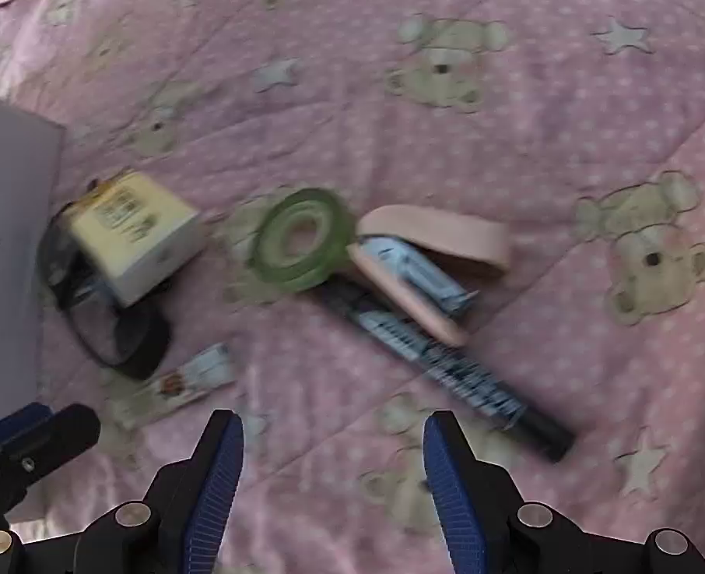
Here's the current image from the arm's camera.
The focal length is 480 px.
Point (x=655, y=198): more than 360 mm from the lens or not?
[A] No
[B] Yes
[A]
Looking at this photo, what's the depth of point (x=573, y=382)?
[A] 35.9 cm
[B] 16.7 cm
[B]
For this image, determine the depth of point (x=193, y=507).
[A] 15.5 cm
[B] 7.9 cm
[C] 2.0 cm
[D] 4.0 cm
[B]
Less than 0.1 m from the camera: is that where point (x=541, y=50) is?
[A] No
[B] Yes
[A]
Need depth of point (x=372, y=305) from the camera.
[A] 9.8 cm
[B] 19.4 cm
[B]
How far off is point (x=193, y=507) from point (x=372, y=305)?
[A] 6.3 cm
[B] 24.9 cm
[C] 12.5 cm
[C]
